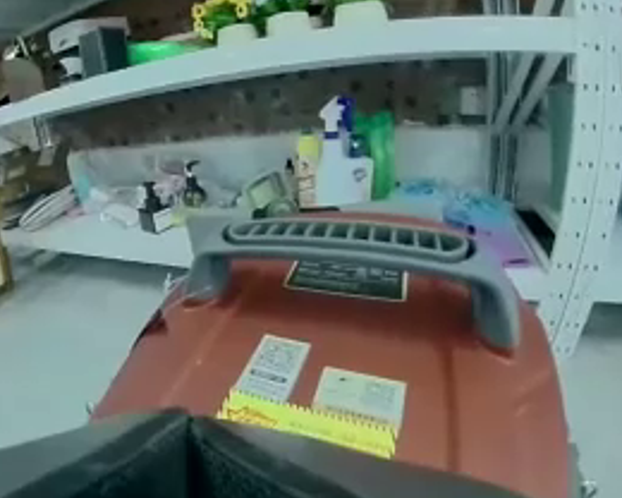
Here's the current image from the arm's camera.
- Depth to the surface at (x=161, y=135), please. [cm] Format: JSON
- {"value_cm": 139.7}
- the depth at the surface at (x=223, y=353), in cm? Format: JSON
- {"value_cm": 15.4}
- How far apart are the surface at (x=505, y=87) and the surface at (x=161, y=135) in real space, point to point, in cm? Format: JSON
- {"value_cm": 126.3}
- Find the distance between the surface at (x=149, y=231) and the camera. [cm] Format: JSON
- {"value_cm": 90.7}
